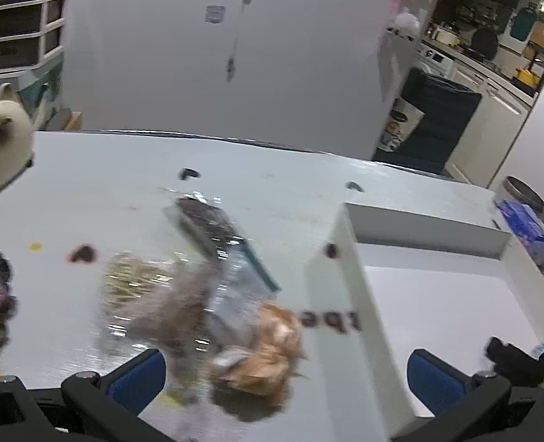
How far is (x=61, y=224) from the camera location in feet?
1.253

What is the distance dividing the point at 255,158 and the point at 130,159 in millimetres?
197

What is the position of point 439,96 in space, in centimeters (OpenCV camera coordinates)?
(65.1, -51.3, 128.6)

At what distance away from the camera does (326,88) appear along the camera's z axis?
1.196 meters

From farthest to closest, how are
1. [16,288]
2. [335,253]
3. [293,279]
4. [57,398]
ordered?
[335,253] > [293,279] > [16,288] > [57,398]

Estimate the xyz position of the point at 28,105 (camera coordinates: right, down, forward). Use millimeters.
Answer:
(-656, -336, 798)

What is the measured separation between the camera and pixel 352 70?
1.160 m

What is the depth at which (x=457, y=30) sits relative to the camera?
2.787m

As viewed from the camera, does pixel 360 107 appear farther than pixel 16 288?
Yes

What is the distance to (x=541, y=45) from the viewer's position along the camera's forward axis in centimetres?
162.5

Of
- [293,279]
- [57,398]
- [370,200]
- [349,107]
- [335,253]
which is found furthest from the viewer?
[349,107]

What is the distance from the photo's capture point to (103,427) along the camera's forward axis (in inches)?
2.55

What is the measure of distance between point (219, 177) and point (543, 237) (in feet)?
1.845

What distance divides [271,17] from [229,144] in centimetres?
66.8

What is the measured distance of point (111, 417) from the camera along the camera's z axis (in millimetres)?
69

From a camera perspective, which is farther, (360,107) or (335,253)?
(360,107)

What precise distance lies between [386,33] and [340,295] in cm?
103.7

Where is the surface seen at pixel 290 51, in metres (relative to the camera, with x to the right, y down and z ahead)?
(0.054, -0.556, 1.101)

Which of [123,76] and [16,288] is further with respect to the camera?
[123,76]

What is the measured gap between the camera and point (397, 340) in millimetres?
355

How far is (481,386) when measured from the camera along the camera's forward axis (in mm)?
77

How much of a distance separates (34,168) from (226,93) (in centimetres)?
81.8

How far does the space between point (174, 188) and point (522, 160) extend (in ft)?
6.696
